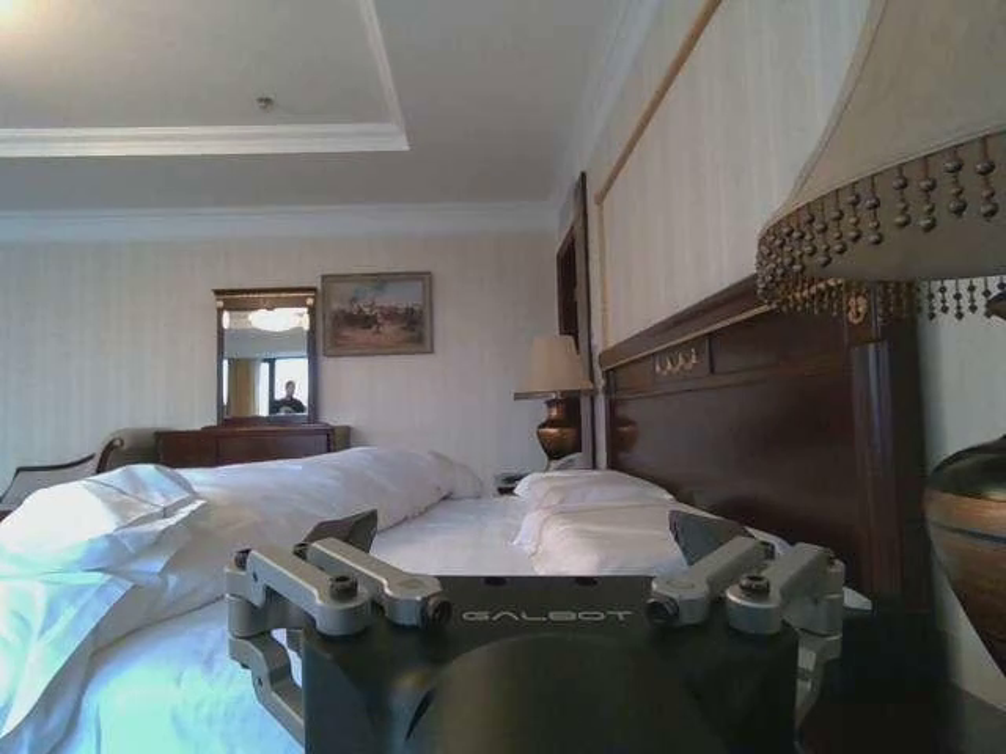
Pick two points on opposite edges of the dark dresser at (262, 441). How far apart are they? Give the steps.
Physical size ≈ 119.6 cm
Opposite edges: (158, 452), (349, 432)
Size in pixels = √((349 − 158)² + (452 − 432)²) = 192 px
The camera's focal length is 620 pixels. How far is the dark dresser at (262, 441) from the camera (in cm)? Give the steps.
Distance from the camera = focal length × physical size / size in pixels = 620 × 119.6 / 192 = 386.2 cm
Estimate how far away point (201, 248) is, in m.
4.448
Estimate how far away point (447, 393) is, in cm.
444.2
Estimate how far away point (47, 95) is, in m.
3.073
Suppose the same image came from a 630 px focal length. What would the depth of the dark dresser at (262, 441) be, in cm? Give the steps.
Distance from the camera = focal length × physical size / size in pixels = 630 × 119.6 / 192 = 392.4 cm
